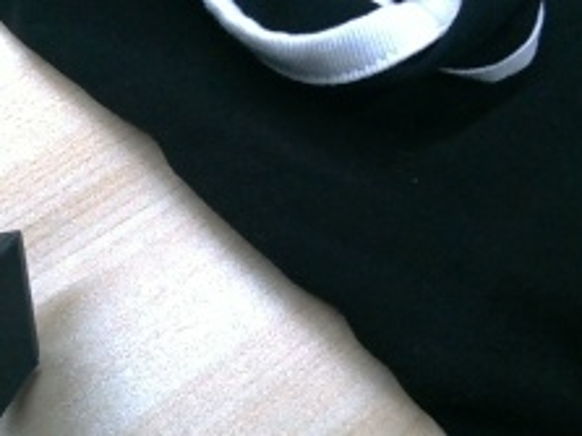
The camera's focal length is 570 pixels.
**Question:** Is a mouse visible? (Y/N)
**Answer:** N

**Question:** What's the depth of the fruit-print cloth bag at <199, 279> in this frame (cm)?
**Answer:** not found

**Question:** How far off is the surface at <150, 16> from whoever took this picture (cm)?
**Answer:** approximately 11.4 cm

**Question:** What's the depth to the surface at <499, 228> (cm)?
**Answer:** approximately 9.8 cm

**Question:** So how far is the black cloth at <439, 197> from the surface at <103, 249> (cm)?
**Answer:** approximately 6.3 cm

